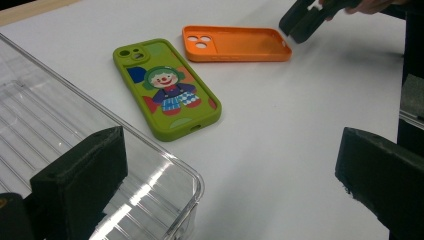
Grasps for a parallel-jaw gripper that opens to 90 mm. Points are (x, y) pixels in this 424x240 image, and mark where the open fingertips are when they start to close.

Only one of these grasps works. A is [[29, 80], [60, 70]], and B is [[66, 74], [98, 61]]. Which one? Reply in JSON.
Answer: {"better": "A", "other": "misses"}

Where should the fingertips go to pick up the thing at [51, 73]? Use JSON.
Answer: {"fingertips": [[26, 82], [62, 67]]}

